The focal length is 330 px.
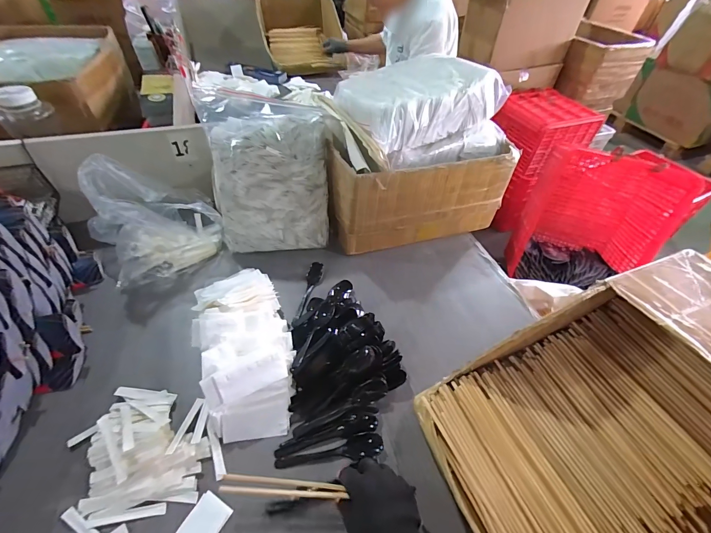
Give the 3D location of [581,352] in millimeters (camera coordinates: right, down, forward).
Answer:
(375, 142, 550)

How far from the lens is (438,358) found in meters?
0.61

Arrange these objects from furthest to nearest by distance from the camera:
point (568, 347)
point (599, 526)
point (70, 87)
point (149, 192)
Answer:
point (70, 87), point (149, 192), point (568, 347), point (599, 526)

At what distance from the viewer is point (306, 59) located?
5.215 ft

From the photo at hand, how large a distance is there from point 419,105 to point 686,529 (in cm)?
73.9

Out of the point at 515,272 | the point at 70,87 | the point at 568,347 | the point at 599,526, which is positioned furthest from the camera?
the point at 515,272

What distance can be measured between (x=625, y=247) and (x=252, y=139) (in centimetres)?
156.5

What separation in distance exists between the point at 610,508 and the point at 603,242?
149.6cm

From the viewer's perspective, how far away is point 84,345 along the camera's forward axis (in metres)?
0.57

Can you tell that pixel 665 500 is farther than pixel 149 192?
No

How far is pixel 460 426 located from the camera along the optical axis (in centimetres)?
47.4

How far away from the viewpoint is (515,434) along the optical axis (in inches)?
18.39

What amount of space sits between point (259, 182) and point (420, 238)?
0.39m

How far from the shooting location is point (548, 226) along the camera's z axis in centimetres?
159.3

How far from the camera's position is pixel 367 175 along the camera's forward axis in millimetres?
633

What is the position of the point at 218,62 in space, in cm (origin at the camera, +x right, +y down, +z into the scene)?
(-74.4, -110.7, 180.7)

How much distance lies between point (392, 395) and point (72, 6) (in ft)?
5.02

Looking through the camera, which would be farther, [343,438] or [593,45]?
[593,45]

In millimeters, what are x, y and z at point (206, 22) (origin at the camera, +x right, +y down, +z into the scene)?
(-746, -1218, 1663)

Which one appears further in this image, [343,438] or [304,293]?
[304,293]

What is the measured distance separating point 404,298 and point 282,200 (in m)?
0.33

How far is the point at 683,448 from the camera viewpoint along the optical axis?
0.45 meters

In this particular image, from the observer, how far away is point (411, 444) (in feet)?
1.69
